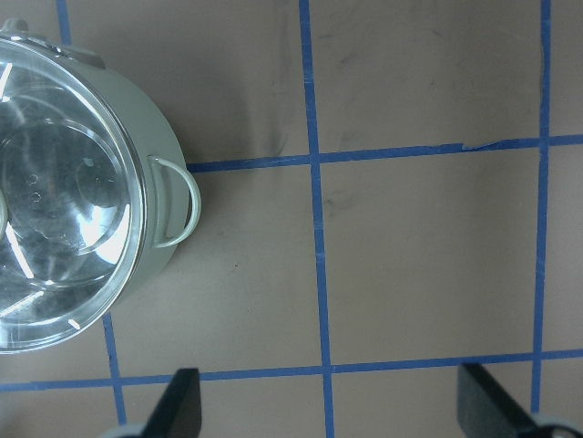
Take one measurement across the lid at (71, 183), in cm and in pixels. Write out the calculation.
Real span ≈ 20.1 cm
Opposite edges: (71, 73), (71, 335)
Span in the image = 335 - 73 = 262 px
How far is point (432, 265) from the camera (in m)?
0.455
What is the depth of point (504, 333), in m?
0.467
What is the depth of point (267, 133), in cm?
43.4
